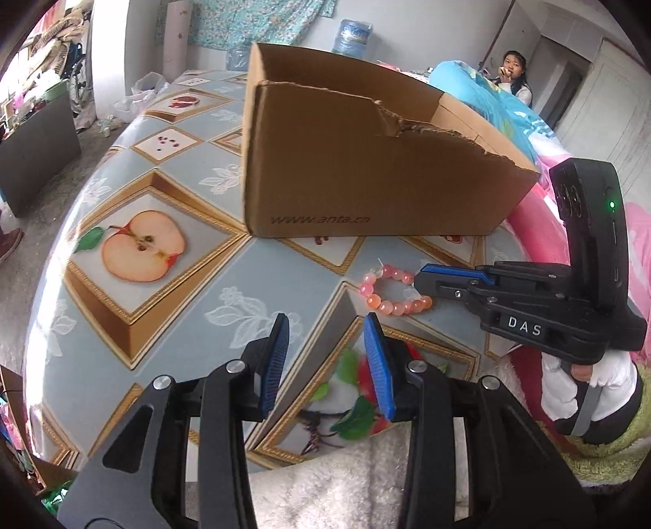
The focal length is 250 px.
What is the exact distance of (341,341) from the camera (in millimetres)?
153

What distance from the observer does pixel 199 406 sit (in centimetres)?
6.4

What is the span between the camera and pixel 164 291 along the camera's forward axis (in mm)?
136

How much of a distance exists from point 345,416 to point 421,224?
175 mm

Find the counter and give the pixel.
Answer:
[244,277]

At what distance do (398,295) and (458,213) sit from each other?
0.356ft

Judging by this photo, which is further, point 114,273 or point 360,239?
point 360,239

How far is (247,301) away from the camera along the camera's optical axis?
0.152 m

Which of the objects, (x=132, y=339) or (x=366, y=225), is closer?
(x=132, y=339)

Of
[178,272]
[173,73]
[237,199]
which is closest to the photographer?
[178,272]

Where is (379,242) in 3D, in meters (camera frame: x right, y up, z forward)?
(0.045, 0.014, 0.216)

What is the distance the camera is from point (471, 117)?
0.903 ft

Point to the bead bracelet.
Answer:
[387,291]

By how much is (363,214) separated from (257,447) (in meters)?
0.173

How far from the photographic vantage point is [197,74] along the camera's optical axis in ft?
1.329

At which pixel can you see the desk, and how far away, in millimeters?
(195, 293), 143 millimeters

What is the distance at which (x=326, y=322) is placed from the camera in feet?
0.522

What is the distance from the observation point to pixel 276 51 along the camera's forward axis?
22.1 centimetres

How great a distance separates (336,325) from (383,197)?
97mm

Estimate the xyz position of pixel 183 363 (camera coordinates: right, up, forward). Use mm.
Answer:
(-82, -60, 116)

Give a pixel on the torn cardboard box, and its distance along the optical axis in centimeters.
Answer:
[366,171], 15.1 centimeters
